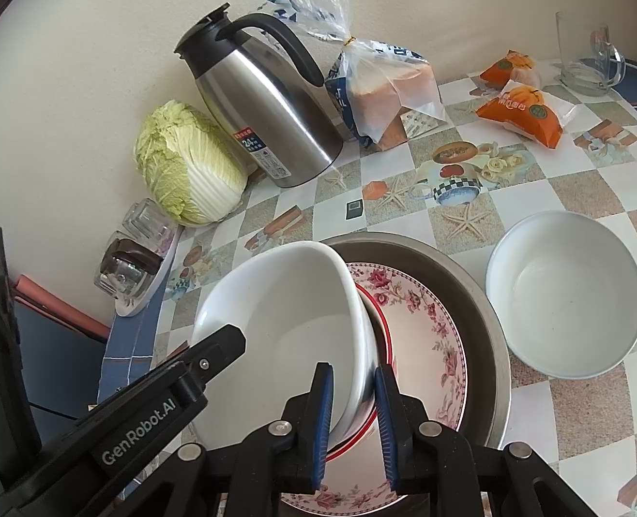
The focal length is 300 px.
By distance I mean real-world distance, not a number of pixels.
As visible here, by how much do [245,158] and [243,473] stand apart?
0.486m

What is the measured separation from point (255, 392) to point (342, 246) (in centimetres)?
13.0

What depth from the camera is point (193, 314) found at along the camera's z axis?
15.77 inches

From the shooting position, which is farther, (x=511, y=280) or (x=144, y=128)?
(x=144, y=128)

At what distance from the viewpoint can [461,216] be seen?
0.838 ft

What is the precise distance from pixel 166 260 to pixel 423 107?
49.6cm

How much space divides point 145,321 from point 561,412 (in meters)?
0.603

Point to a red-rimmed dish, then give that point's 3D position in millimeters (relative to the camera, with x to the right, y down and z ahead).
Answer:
(385, 340), at (31, 38, 133)

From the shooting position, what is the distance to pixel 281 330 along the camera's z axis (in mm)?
174

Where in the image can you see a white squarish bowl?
(290, 320)

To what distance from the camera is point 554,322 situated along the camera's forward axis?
0.515ft

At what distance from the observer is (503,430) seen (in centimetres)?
10.8

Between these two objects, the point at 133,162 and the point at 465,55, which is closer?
the point at 465,55

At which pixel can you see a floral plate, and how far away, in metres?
(421, 335), 0.184 metres

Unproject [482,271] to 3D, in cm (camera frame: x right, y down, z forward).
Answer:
(13.4, 0.8, 21.8)

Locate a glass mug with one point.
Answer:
(585, 54)

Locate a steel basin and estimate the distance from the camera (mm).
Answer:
[484, 320], 146 mm

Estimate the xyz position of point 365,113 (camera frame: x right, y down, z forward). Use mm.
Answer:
(48, -163, 302)

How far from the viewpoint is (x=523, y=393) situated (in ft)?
0.504

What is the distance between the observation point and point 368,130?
0.321 m

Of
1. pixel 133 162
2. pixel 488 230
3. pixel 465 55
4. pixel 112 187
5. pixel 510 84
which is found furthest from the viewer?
pixel 112 187

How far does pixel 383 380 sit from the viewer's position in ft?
0.322
